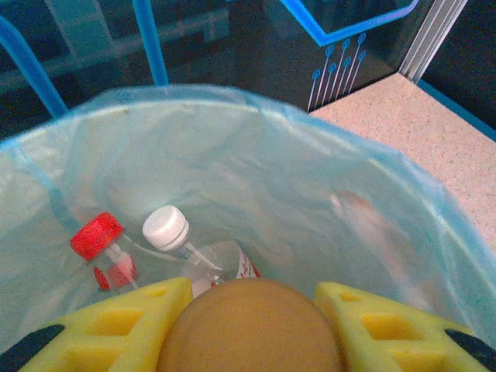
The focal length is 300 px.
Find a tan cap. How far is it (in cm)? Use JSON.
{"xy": [249, 325], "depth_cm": 6.6}
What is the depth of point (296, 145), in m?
0.159
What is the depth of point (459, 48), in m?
0.582
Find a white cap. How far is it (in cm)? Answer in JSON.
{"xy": [166, 228], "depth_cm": 22.3}
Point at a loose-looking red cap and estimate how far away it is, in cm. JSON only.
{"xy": [95, 235], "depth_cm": 18.5}
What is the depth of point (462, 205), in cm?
48.3
